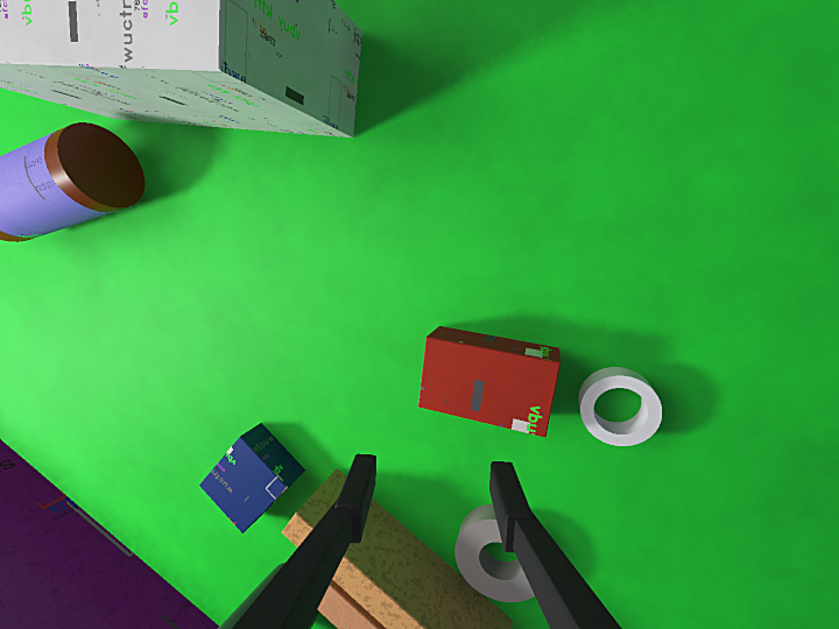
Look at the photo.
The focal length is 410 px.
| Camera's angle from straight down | 20 degrees |
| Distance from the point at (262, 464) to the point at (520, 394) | 22.8 centimeters |
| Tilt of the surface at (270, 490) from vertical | 89 degrees |
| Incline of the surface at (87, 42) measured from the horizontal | 0 degrees |
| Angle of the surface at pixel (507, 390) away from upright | 90 degrees |
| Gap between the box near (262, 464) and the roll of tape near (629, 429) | 24.2 centimeters |
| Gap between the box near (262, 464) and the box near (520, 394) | 14.8 centimeters |
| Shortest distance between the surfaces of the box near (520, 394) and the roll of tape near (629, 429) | 1.9 centimeters |
